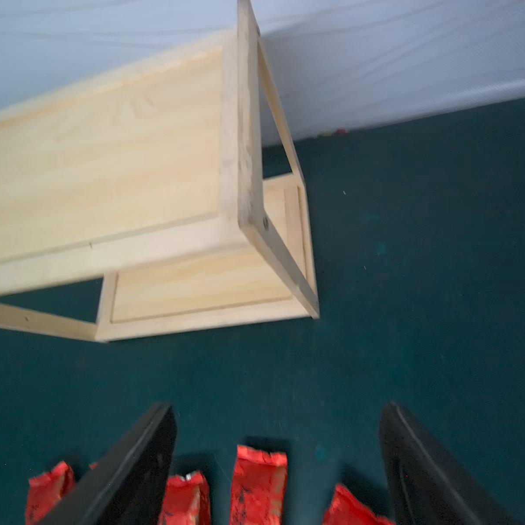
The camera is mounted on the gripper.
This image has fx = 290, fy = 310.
The red sachet at (259, 478) is positioned to the gripper's left.
To line the gripper up with the red sachet at (259, 478) in its own frame, it must move 226 millimetres down.
The gripper's remaining advance to be level with the red sachet at (259, 478) is 106 millimetres.
